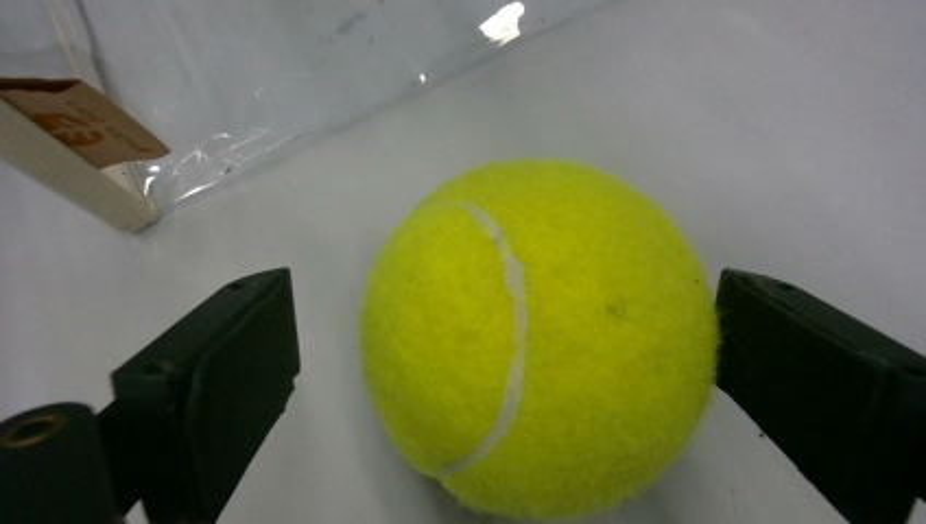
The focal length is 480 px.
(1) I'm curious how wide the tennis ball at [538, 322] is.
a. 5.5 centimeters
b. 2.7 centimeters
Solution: a. 5.5 centimeters
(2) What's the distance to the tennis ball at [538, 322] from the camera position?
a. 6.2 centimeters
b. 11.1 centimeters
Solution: a. 6.2 centimeters
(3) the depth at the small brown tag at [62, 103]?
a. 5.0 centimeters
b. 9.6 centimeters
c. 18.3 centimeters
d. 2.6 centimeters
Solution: b. 9.6 centimeters
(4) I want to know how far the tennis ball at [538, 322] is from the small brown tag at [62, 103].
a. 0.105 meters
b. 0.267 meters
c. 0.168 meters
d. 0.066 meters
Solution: a. 0.105 meters
